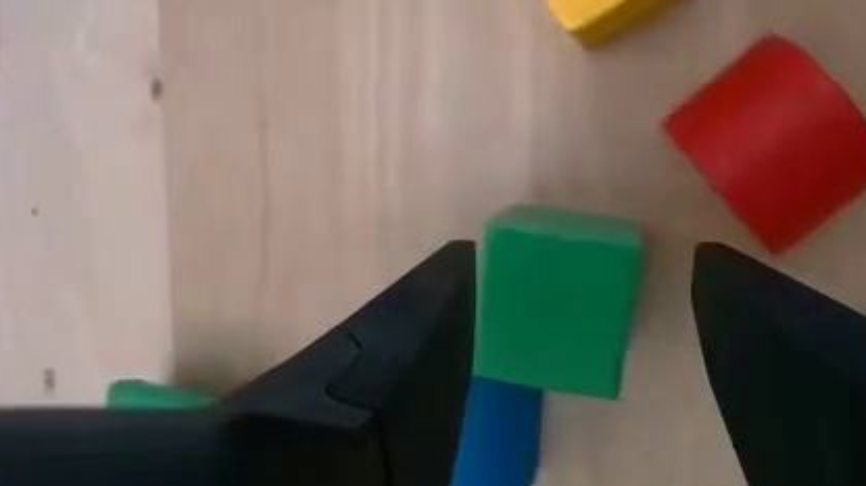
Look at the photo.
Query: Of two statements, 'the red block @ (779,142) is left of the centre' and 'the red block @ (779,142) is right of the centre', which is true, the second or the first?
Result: The second
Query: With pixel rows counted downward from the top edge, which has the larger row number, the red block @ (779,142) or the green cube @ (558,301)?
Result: The green cube
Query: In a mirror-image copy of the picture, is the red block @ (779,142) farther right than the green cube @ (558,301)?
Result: No
